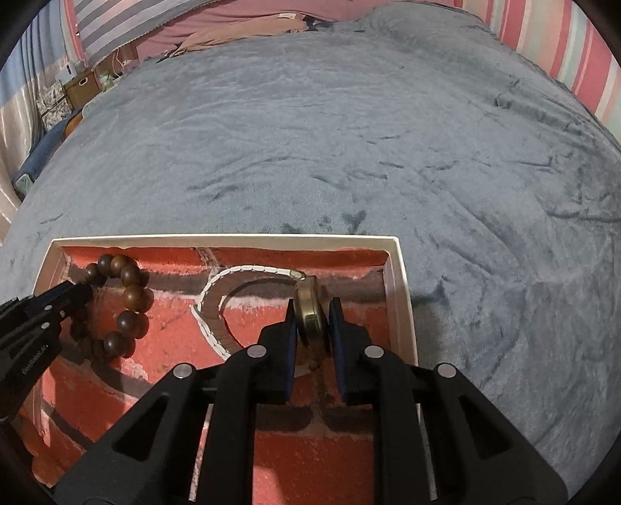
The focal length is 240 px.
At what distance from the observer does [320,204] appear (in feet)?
0.609

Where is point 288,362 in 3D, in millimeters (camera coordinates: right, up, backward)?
(-7, -39, -75)

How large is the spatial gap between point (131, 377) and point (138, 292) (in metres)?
0.062

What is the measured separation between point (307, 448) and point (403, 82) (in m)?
0.516

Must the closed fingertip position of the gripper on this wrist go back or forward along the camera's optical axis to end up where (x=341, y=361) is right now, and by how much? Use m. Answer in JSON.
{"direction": "back", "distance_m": 0.055}

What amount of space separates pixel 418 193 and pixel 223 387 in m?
0.201

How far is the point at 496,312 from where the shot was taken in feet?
0.435

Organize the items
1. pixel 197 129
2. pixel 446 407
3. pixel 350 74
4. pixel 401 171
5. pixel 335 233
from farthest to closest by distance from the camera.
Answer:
1. pixel 350 74
2. pixel 197 129
3. pixel 401 171
4. pixel 335 233
5. pixel 446 407

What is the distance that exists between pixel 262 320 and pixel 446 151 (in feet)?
0.843

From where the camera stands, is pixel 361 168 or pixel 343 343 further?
pixel 361 168

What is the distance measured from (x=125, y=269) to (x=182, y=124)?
0.798 ft

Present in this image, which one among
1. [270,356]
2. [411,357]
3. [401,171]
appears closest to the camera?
[270,356]

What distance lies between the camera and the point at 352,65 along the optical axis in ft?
1.301

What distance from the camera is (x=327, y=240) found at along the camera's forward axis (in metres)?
0.133

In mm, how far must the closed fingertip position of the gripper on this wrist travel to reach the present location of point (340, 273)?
36

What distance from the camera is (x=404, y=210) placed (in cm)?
18.2

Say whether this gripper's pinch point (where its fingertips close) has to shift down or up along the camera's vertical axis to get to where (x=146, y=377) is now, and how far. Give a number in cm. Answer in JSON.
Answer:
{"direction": "down", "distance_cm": 5.1}

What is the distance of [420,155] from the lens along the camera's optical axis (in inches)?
8.75

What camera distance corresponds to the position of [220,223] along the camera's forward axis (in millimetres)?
179

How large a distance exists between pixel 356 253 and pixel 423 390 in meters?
0.089

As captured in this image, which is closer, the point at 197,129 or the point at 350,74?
the point at 197,129

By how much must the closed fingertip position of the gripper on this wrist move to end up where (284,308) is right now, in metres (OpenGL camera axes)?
(-0.017, -0.001, -0.012)

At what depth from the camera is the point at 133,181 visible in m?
0.219

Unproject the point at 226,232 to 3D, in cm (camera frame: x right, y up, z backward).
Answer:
(-6.3, 1.2, -17.4)

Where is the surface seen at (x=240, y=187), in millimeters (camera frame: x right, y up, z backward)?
(-61, 52, -198)

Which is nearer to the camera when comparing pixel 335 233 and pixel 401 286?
pixel 401 286

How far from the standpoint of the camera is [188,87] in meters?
0.381
